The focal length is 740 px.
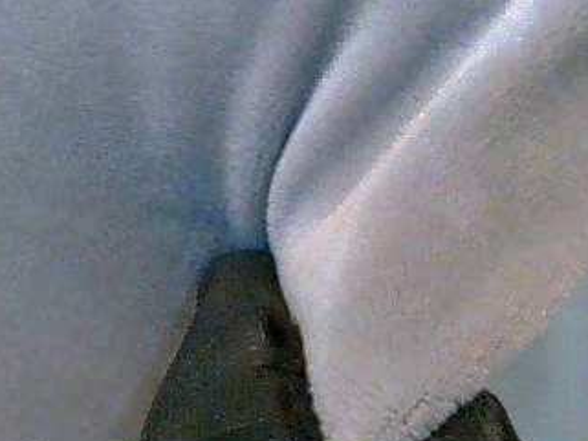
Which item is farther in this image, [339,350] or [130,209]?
[130,209]

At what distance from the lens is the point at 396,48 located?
85 millimetres

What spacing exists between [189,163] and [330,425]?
0.133 ft

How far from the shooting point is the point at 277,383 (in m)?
0.07

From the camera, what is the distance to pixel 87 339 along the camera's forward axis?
0.09m

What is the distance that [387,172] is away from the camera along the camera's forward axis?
76 millimetres

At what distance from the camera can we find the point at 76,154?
0.297 feet

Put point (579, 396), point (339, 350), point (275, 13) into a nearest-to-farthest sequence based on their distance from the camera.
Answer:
point (339, 350) < point (275, 13) < point (579, 396)

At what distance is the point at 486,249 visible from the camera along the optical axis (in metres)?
0.07

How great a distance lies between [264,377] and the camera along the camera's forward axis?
66 mm

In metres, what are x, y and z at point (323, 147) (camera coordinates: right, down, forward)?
(0.003, -0.008, 0.085)

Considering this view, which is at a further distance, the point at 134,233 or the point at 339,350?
the point at 134,233

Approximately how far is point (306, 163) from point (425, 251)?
19mm

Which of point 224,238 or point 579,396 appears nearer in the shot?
point 224,238

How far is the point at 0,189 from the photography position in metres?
0.09

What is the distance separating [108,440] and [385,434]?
0.04 meters

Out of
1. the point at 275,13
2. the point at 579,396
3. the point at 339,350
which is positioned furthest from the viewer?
the point at 579,396

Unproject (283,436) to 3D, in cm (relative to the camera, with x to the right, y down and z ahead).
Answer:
(-0.1, 1.8, 6.1)

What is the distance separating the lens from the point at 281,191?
0.09m

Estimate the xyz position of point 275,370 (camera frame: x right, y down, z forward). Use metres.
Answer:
(-0.002, 0.014, 0.067)

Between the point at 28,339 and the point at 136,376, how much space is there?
14 mm

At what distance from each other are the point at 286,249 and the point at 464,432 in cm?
2.7
